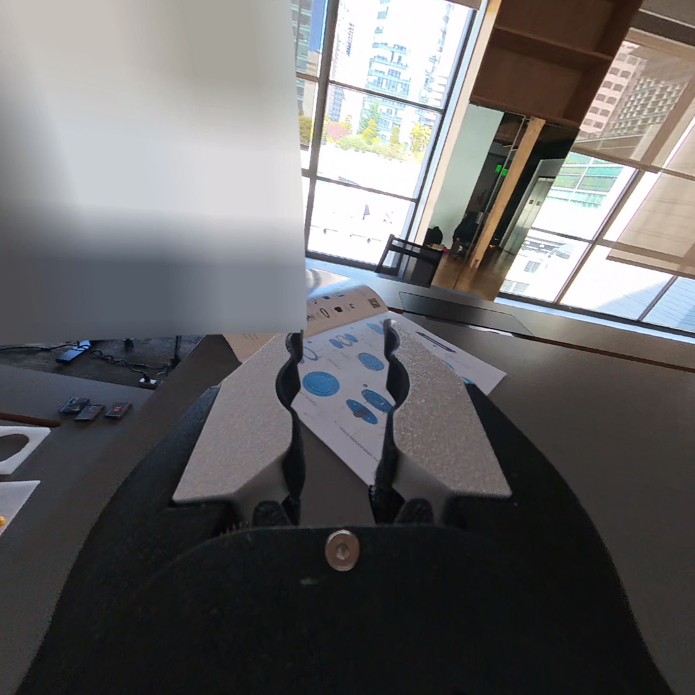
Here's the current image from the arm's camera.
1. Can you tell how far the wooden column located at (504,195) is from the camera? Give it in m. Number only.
2.60
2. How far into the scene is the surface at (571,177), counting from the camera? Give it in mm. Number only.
3075
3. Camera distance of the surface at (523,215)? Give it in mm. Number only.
2697
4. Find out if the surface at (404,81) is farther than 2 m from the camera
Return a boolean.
true
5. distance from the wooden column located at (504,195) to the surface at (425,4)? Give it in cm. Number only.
170
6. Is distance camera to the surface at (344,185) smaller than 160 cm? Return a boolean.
false
